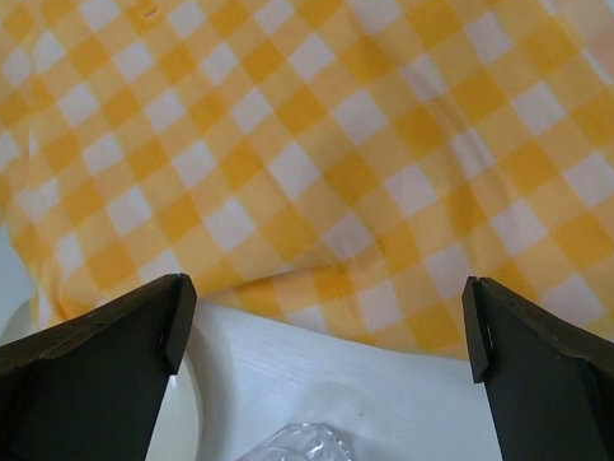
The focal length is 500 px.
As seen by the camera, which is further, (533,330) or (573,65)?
(573,65)

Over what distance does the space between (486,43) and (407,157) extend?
0.088 m

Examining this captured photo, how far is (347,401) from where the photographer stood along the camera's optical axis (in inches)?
13.45

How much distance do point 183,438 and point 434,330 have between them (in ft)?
0.713

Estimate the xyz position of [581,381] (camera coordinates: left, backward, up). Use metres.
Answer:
(-0.044, -0.077, -0.024)

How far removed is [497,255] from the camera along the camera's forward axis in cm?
29.1

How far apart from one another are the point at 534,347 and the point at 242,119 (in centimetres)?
25.2

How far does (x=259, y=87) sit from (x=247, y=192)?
73 mm

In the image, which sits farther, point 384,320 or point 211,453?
point 211,453

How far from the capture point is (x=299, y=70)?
313mm

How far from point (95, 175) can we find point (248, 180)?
12.4 cm

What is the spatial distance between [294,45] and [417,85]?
85mm

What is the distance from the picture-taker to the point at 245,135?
0.309m

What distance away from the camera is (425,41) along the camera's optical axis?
1.002ft

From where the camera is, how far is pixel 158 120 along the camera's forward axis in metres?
0.345

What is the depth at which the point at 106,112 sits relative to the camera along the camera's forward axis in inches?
14.23

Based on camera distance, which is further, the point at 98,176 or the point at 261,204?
the point at 98,176

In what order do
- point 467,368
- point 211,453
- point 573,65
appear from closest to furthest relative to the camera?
point 573,65, point 467,368, point 211,453

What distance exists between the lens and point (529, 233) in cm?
28.8

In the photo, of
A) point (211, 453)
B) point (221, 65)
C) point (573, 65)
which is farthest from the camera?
point (211, 453)

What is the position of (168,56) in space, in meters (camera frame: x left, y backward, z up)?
(0.098, -0.361, 0.124)

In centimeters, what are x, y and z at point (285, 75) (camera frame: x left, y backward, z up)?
(1.3, -31.4, 9.7)

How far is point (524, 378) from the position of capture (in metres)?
0.103
